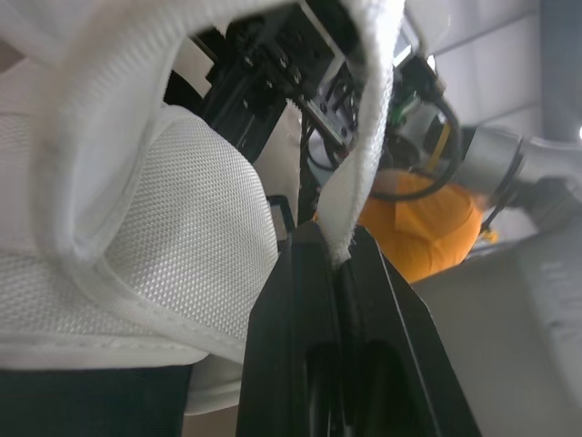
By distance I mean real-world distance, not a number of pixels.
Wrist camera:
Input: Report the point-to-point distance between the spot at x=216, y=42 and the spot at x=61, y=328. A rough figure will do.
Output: 145mm.
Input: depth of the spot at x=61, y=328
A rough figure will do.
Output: 75mm.
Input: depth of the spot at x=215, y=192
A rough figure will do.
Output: 116mm.
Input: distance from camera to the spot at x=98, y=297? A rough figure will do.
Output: 79mm.
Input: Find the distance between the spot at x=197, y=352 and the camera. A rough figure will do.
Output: 97mm.
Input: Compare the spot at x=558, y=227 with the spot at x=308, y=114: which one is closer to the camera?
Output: The spot at x=308, y=114.
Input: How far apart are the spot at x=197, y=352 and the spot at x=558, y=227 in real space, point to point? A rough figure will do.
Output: 325mm.
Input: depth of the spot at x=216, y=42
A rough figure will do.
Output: 171mm.
